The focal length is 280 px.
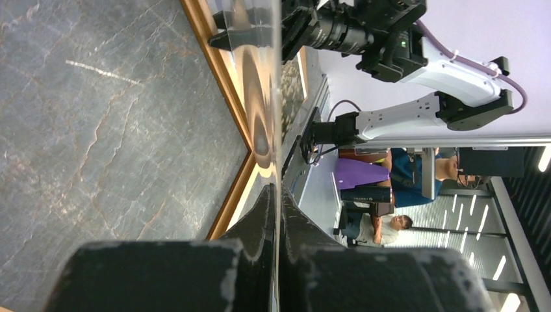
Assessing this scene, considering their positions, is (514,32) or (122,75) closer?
(122,75)

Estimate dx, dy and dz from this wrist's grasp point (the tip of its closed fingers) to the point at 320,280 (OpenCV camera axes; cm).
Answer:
(0.7, -0.4, -11.8)

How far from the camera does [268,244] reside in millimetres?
77

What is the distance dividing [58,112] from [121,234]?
4.40 inches

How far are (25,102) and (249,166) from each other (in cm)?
29.9

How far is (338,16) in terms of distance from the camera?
340mm

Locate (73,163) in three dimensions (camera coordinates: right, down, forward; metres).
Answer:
(-0.154, 0.005, 0.208)

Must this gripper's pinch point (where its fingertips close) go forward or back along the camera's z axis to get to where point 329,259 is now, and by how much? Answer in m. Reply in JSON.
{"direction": "back", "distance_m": 0.117}

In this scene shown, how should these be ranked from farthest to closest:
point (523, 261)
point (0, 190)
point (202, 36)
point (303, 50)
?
1. point (523, 261)
2. point (303, 50)
3. point (202, 36)
4. point (0, 190)

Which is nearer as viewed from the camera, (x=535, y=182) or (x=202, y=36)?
(x=202, y=36)

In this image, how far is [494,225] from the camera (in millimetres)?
3976

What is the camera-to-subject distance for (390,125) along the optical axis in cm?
63.6

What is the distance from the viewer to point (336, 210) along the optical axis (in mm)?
1124

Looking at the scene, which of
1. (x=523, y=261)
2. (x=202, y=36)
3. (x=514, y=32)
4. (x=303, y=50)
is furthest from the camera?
(x=523, y=261)

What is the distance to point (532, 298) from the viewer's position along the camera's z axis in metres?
3.27

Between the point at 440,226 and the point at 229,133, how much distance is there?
4.61m

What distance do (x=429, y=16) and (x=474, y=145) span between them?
48.3cm

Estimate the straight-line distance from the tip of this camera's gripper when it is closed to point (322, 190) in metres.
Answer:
0.78

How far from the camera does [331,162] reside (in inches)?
40.77

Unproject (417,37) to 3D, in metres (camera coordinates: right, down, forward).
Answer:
(0.194, -0.170, 0.395)

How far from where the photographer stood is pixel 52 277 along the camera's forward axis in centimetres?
19.5

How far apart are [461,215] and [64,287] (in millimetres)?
5071

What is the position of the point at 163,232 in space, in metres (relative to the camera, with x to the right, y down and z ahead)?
(-0.121, 0.078, 0.290)

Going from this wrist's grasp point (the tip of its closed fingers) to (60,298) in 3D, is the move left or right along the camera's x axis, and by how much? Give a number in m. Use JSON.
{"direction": "left", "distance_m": 0.022}

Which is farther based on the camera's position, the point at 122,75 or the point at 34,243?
the point at 122,75

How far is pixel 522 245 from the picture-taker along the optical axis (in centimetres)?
353.3

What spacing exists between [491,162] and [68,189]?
1.31 metres
